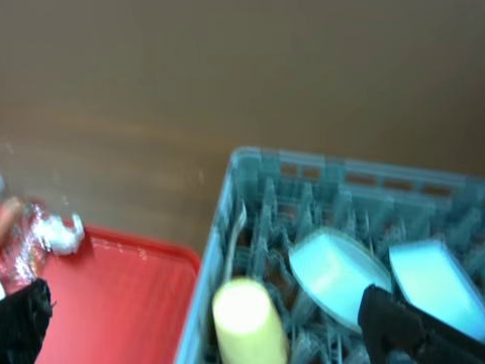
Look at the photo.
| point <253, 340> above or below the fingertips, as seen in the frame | below |
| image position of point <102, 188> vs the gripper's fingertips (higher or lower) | higher |
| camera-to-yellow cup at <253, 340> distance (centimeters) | 30.1 |
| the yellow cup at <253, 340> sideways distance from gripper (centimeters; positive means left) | -4.4 |
